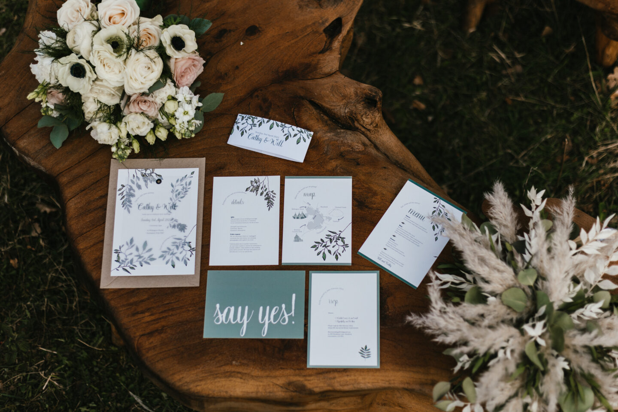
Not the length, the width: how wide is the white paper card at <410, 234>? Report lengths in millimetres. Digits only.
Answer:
103
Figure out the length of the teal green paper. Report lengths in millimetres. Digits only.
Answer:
145
